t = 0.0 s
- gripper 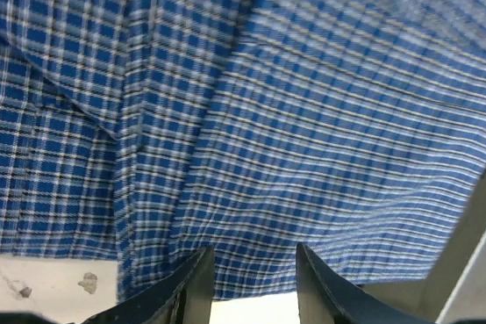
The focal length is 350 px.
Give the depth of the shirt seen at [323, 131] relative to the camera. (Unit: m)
0.145 m

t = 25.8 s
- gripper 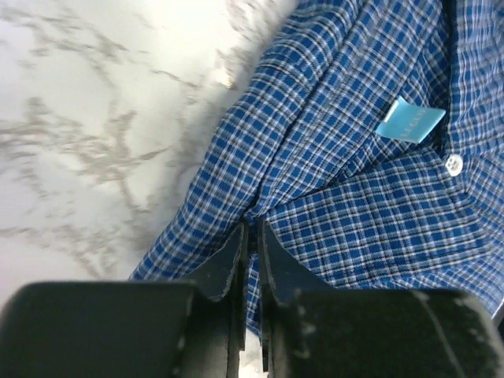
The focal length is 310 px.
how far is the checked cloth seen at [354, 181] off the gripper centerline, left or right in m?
Right 0.047 m

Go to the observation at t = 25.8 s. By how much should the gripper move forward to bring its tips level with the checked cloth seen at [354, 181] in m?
0.014 m

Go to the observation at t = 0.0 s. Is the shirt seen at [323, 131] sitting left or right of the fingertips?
Right

